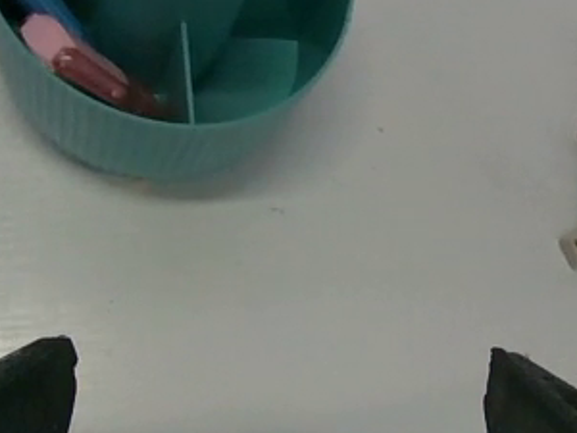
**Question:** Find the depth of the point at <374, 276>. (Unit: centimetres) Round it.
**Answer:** Approximately 39cm.

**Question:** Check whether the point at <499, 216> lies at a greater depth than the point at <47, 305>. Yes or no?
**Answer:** Yes.

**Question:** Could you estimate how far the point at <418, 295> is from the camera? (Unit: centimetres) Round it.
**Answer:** Looks like 40cm.

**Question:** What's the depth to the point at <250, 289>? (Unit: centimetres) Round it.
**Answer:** About 37cm from the camera.

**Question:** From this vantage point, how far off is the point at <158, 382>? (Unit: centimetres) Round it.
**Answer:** Close to 35cm.

